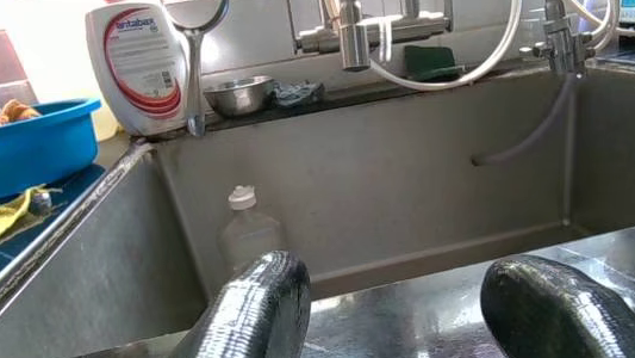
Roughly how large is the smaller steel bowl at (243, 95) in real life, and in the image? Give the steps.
Real size ~ 7.3 cm
Endpoints: (210, 104), (272, 89)
Size in pixels = sqrt((272 - 210)**2 + (104 - 89)**2) = 64 px
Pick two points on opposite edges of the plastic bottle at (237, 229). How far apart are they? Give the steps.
Real size ~ 5.8 cm
Endpoints: (219, 240), (265, 215)
Size in pixels = sqrt((265 - 219)**2 + (240 - 215)**2) = 52 px
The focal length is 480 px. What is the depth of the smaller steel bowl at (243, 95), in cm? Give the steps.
Depth = focal length * real size / size in pixels = 480 * 7.3 / 64 = 54.8 cm
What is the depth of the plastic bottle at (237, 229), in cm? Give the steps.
Depth = focal length * real size / size in pixels = 480 * 5.8 / 52 = 53.5 cm
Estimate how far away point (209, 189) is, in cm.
57.0
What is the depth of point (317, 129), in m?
0.572
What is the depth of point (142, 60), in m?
0.500
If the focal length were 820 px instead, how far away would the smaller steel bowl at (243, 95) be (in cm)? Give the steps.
Depth = focal length * real size / size in pixels = 820 * 7.3 / 64 = 93.5 cm
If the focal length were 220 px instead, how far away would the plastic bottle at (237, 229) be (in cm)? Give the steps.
Depth = focal length * real size / size in pixels = 220 * 5.8 / 52 = 24.5 cm
